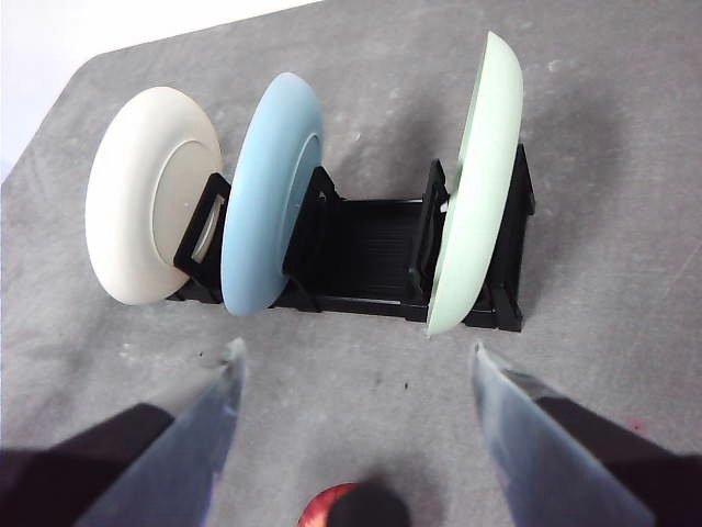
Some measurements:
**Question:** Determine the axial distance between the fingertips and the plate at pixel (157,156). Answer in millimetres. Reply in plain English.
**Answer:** Depth-wise, along the approach, the plate at pixel (157,156) lies in front of the fingers by 287mm.

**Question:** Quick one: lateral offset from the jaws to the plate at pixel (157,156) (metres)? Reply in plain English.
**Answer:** To line the gripper up with the plate at pixel (157,156), it needs to move 0.162m left.

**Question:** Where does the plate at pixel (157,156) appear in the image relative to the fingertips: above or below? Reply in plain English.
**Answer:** The plate at pixel (157,156) appears above the fingertips in the image.

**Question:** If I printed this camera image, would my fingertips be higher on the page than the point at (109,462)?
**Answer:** Yes.

